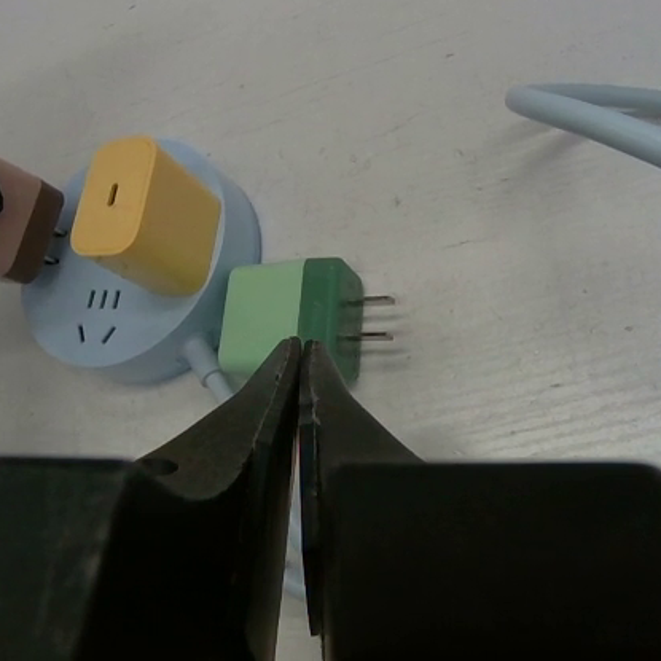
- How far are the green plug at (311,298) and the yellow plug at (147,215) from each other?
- about 2.3 inches
